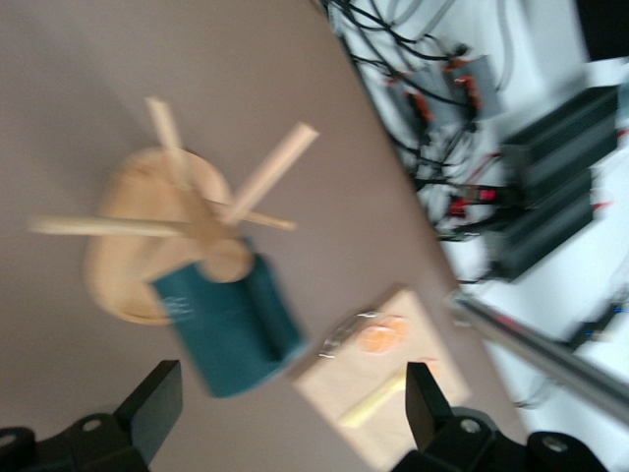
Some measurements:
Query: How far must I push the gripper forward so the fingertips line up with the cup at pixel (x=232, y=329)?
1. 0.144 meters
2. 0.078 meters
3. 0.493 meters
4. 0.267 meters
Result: 2. 0.078 meters
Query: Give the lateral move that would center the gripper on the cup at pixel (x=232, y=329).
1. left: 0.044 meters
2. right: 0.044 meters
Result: 1. left: 0.044 meters
